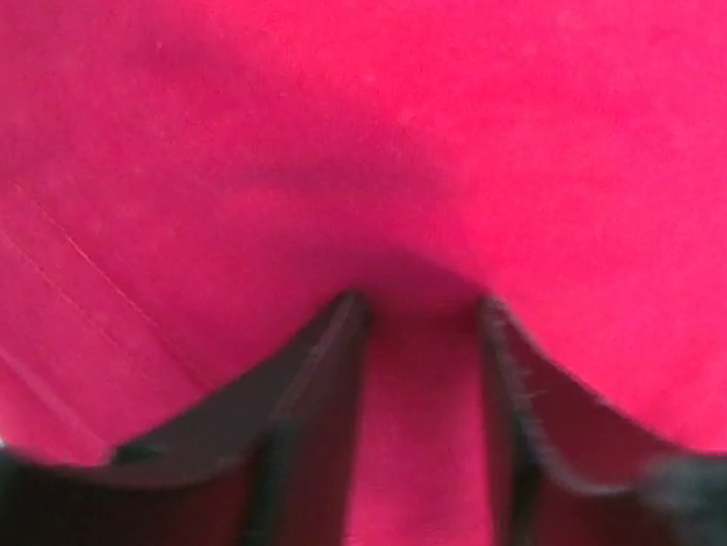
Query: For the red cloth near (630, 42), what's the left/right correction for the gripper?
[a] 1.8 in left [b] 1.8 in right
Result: b
